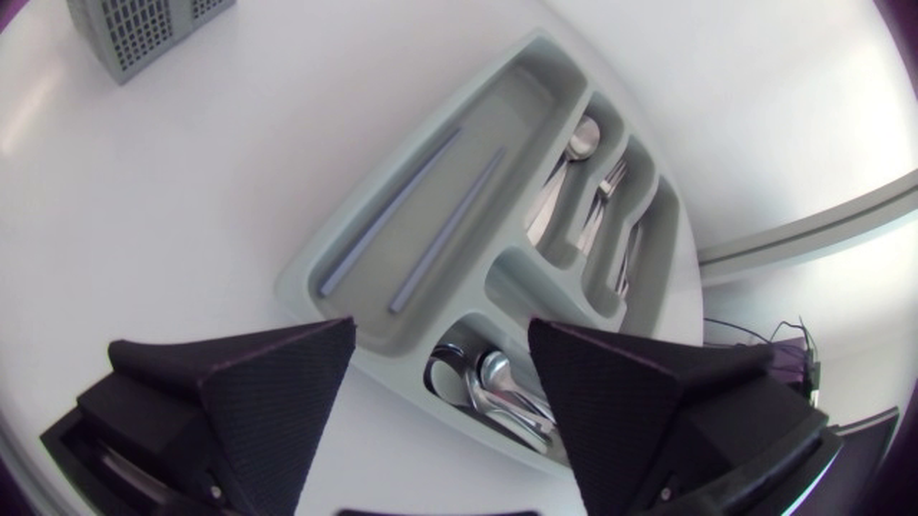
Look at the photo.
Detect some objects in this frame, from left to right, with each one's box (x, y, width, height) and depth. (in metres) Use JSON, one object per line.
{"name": "gray cutlery tray", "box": [275, 32, 405, 442], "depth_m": 0.230}
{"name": "gray chopstick", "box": [318, 128, 144, 169], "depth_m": 0.212}
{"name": "gray chopstick", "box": [389, 148, 116, 166], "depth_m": 0.209}
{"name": "silver spoon", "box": [479, 350, 76, 71], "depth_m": 0.213}
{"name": "silver spoon", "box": [524, 115, 77, 130], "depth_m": 0.320}
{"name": "silver fork", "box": [577, 159, 51, 96], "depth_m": 0.333}

